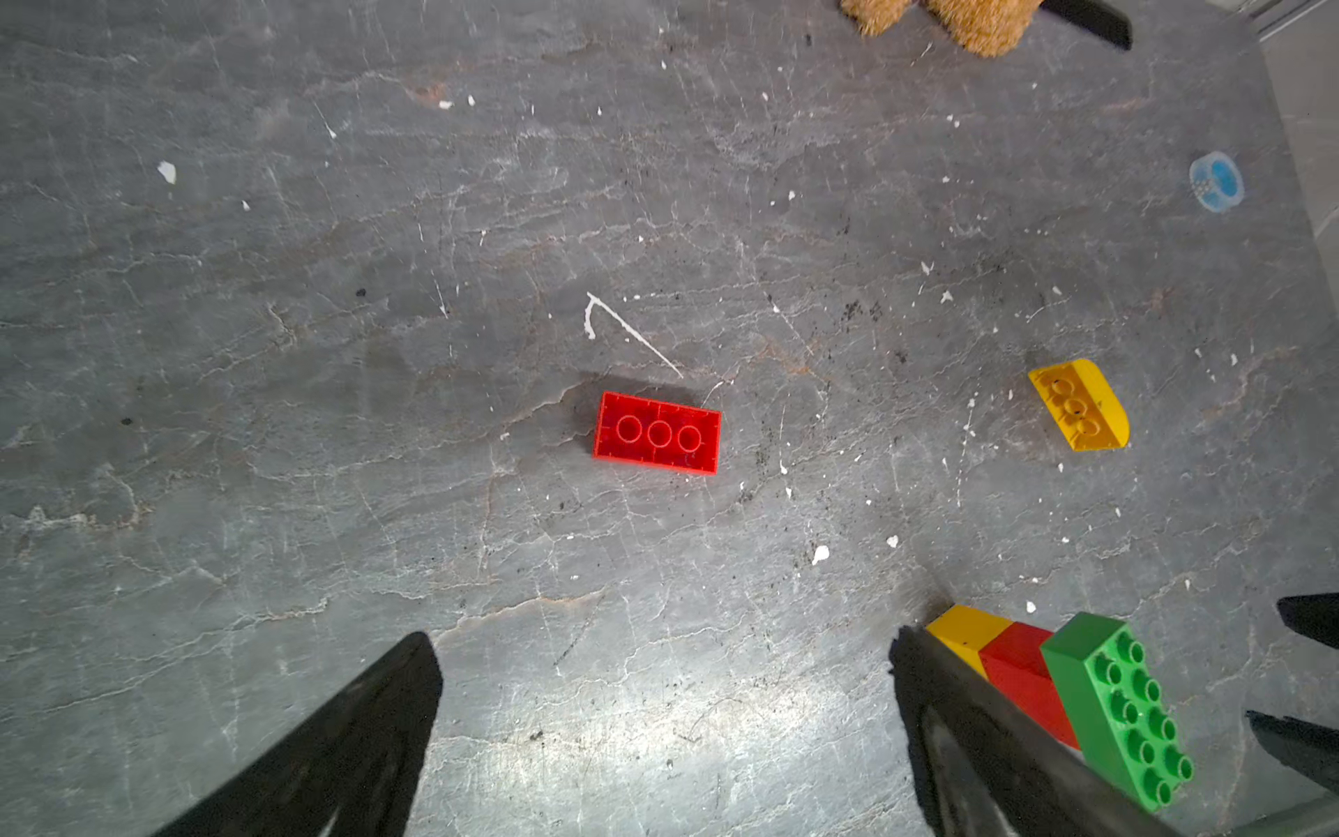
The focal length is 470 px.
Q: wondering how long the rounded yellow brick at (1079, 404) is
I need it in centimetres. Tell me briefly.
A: Maybe 6.4 centimetres.
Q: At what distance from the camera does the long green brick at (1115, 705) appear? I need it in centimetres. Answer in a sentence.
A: I'd say 19.7 centimetres.
